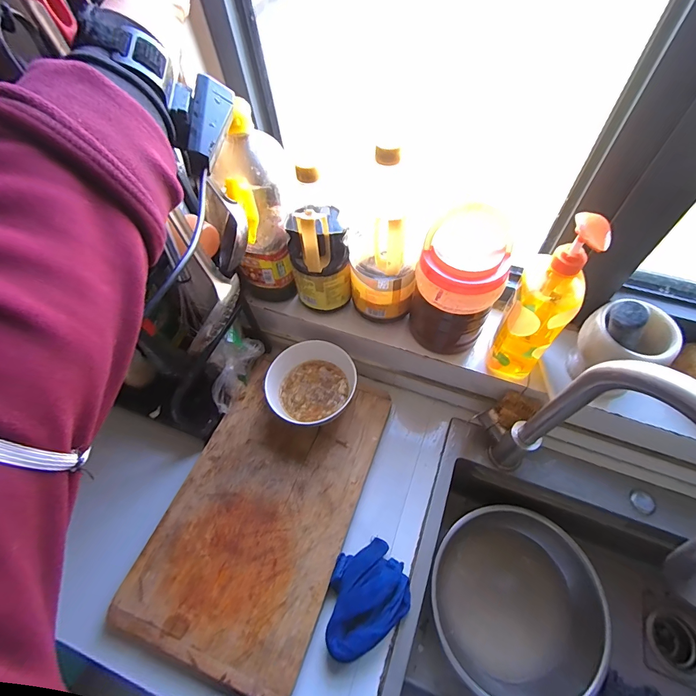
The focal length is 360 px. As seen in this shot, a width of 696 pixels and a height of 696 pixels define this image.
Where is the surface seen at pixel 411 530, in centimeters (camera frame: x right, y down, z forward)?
(10.3, 29.2, 56.5)

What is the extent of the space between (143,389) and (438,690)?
745mm

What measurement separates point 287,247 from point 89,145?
0.377m

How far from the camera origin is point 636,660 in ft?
1.991

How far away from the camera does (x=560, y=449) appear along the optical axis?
60.9 cm

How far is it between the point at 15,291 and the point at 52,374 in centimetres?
3.9

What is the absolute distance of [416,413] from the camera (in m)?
0.682

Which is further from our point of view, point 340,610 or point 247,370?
point 247,370

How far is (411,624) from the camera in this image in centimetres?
49.8

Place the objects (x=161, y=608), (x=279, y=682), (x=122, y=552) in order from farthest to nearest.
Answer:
(x=122, y=552), (x=161, y=608), (x=279, y=682)

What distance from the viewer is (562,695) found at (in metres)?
0.549

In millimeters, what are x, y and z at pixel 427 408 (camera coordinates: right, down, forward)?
(155, 117, 675)

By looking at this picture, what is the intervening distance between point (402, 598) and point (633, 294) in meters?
0.593

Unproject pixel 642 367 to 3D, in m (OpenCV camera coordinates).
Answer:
(0.262, 0.017, 0.303)

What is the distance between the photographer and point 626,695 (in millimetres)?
563

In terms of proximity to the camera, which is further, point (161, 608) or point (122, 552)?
point (122, 552)

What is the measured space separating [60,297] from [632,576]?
96.1 centimetres

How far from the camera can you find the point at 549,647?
0.592 meters

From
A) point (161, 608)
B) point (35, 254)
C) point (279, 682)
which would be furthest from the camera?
point (161, 608)

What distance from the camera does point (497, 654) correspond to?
0.621 meters

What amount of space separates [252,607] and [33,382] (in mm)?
495

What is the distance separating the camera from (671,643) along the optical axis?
0.650 metres

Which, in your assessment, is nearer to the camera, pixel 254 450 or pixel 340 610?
pixel 340 610
